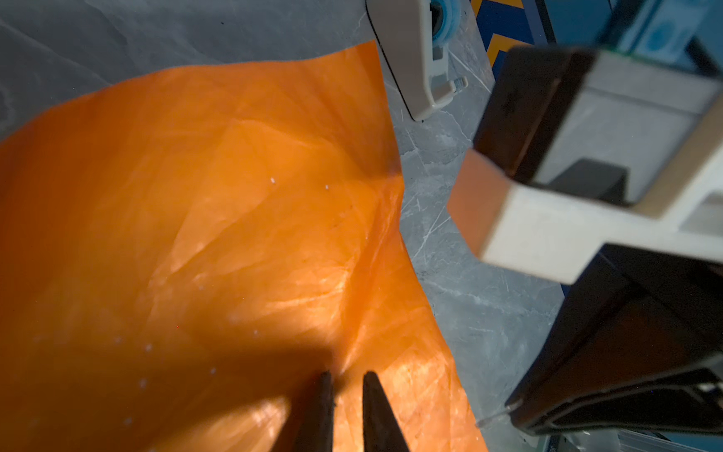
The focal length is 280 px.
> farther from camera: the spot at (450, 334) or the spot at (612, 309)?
the spot at (450, 334)
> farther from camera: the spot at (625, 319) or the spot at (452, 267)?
the spot at (452, 267)
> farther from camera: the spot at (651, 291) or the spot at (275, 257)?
the spot at (651, 291)
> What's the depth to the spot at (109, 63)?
128 mm
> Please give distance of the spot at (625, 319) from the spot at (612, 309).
6 mm
